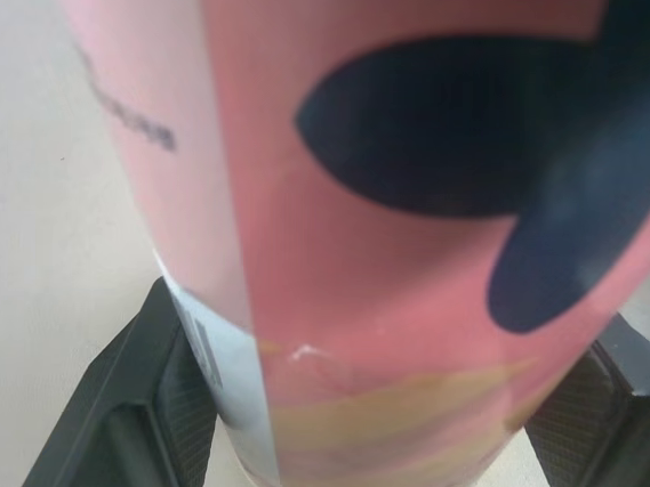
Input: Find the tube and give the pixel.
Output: [408, 226]
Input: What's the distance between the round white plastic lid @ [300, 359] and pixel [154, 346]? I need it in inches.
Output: The camera can't see the round white plastic lid from here.
